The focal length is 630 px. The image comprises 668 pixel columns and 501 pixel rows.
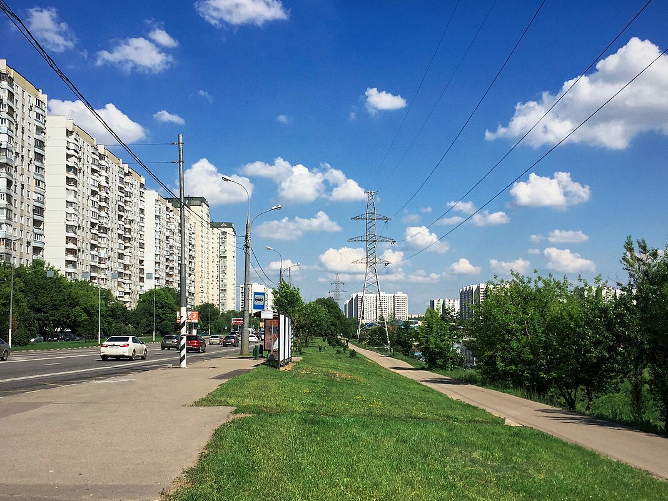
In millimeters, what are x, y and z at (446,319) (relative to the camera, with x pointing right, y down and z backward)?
(8752, 5412, -49076)

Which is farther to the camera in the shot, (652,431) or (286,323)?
(286,323)

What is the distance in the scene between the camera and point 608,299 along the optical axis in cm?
2184

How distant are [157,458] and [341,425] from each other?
381 centimetres

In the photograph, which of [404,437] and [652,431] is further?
[652,431]

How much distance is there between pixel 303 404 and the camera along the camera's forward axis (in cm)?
1423

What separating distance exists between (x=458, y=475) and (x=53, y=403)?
1008cm

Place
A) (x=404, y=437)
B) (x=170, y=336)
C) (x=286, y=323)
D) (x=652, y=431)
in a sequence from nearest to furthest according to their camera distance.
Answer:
1. (x=404, y=437)
2. (x=652, y=431)
3. (x=286, y=323)
4. (x=170, y=336)

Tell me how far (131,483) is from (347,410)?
717 centimetres

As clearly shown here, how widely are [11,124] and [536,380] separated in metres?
74.6

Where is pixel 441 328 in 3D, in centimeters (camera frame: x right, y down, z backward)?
(823, 591, -4801)

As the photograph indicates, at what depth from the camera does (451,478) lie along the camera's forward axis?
7435mm

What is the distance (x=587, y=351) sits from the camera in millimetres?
22513

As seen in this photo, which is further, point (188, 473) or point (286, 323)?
point (286, 323)

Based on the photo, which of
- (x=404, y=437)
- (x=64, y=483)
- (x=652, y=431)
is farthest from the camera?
(x=652, y=431)

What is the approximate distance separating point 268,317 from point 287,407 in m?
17.7

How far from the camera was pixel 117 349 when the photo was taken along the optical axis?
38.7 metres

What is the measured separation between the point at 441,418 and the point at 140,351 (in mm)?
31288

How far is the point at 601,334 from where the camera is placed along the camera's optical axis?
21388mm

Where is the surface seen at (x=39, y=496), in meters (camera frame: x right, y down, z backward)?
(-2.98, 2.48, -6.36)

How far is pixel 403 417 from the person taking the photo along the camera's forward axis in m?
13.2

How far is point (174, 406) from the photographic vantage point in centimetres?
1384

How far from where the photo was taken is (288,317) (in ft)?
97.0
